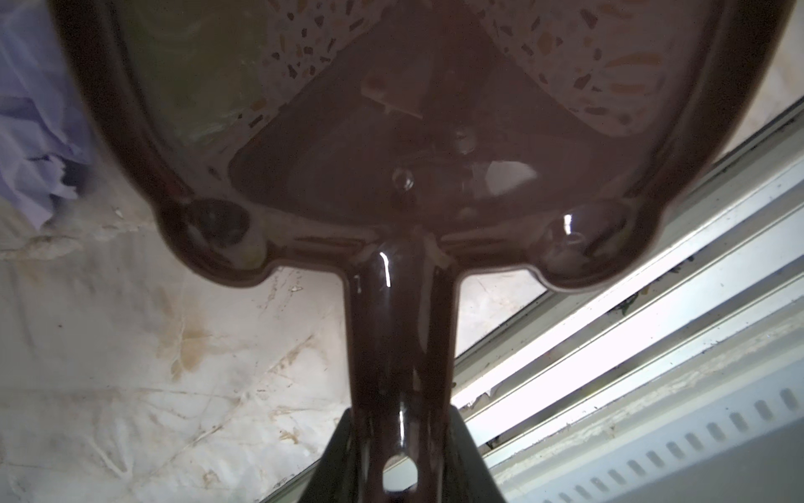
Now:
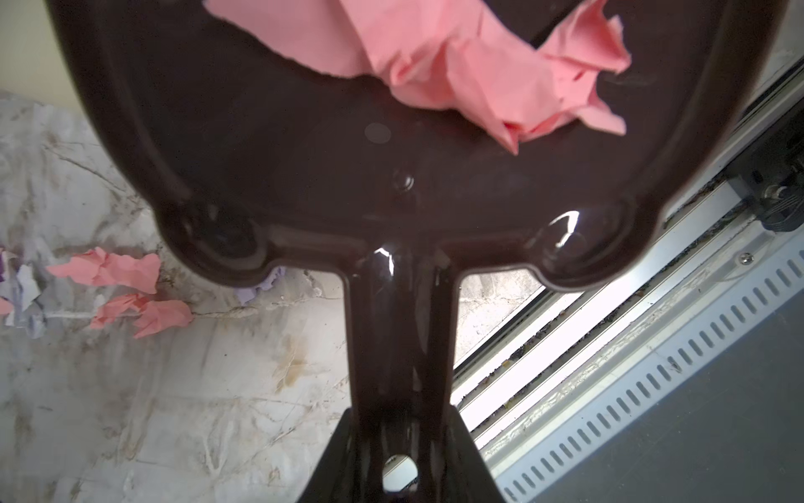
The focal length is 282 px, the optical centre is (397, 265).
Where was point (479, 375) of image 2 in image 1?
[541, 346]
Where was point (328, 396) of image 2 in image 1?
[263, 384]
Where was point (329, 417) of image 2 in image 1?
[272, 412]
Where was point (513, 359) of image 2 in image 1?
[611, 313]
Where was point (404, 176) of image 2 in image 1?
moved
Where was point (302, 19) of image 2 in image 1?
out of view
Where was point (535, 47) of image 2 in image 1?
out of view
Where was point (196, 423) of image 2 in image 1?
[66, 422]
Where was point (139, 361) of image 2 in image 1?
out of view
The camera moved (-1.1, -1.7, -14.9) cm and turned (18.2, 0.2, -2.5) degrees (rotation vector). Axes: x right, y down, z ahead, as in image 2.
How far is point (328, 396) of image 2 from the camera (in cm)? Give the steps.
In image 1: (263, 384)
Lens distortion: small, but non-square pixels can throw off triangulation
Estimated depth: about 27.9 cm
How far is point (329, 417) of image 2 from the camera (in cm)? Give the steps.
In image 1: (272, 412)
Lens distortion: small, but non-square pixels can throw off triangulation
Estimated depth: about 28.1 cm
